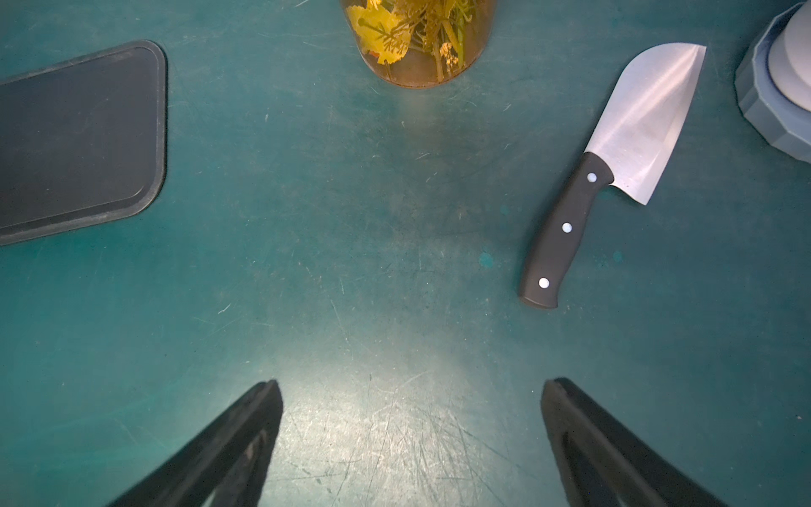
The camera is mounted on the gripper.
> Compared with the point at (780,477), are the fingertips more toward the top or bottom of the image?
top
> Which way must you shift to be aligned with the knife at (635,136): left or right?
right
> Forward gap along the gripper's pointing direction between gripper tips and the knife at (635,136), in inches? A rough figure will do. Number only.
8
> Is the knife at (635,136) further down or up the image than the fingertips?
up
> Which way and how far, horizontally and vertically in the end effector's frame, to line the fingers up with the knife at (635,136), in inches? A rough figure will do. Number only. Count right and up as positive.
8, 2
